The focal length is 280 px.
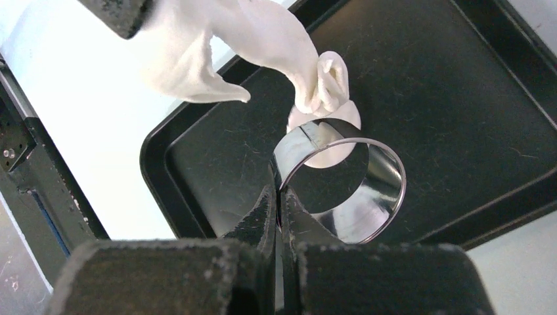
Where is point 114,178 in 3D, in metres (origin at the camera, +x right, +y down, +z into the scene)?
(-0.209, 0.024, 0.353)

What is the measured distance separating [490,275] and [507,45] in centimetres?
17.8

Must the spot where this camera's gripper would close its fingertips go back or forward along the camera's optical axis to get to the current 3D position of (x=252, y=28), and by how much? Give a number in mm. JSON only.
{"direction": "back", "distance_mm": 64}

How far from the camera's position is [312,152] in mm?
129

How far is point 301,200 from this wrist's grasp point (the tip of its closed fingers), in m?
0.127

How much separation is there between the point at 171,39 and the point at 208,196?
25.8cm

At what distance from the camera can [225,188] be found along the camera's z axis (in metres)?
0.300

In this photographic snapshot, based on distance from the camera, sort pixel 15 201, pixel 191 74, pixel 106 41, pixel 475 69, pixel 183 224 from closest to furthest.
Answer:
pixel 191 74 < pixel 475 69 < pixel 183 224 < pixel 106 41 < pixel 15 201

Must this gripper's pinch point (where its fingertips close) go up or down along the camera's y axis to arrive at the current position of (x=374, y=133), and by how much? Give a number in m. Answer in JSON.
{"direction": "up", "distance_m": 0.039}

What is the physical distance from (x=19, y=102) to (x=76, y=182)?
6.10 inches

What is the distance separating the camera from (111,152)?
0.352 metres

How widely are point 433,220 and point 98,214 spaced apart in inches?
15.30

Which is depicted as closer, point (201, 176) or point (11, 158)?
point (201, 176)

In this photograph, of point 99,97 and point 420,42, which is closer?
point 420,42

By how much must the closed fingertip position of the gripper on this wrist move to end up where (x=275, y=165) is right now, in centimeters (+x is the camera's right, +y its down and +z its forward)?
(-0.2, -1.4, 0.3)

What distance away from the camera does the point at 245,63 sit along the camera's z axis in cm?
26.6

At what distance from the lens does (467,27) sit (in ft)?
0.721

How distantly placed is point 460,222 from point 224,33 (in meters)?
0.237

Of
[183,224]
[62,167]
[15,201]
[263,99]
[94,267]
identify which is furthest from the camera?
[15,201]

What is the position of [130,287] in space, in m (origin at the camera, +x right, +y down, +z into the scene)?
(-0.017, 0.015, 0.031)

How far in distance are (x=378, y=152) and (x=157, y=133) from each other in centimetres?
23.3

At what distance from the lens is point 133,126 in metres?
0.338

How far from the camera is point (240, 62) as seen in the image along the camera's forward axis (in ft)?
0.863

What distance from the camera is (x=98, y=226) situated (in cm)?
36.9

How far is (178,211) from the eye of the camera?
0.306 m

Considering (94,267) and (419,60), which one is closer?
(94,267)

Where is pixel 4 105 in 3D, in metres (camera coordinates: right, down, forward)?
(-0.394, -0.077, 0.401)
